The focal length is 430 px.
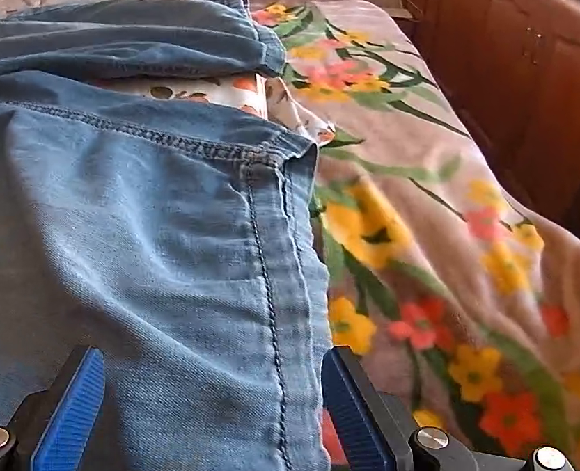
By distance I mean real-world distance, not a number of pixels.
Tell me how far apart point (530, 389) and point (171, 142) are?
462 millimetres

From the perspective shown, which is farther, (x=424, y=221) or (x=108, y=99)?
(x=424, y=221)

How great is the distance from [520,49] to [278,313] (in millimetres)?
1456

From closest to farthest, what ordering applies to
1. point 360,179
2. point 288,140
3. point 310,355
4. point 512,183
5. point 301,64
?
point 310,355 < point 288,140 < point 360,179 < point 301,64 < point 512,183

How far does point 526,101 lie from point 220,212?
1385 mm

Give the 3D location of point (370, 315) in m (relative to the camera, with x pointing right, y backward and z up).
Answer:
(0.093, -0.487, -0.089)

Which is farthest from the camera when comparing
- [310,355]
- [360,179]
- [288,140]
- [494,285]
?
[360,179]

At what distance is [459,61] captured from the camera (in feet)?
5.306

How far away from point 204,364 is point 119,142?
146mm

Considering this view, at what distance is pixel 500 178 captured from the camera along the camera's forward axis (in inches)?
56.80

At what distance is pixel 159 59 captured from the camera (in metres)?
0.280

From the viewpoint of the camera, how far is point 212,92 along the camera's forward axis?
284mm

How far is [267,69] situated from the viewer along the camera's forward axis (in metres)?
0.301

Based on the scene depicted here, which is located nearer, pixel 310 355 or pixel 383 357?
pixel 310 355

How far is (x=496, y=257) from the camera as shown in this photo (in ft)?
1.853

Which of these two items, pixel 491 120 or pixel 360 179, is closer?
pixel 360 179

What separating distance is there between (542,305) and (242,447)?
0.531 meters

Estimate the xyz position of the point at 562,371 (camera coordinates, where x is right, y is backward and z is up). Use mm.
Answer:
(347, -451, -157)

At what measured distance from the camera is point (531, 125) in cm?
122.7

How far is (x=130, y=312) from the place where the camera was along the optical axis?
0.469ft

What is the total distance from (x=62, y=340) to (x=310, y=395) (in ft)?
0.306

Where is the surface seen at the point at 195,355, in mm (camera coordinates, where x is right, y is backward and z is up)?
(-31, -139, -40)

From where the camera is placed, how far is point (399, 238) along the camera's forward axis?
573 millimetres
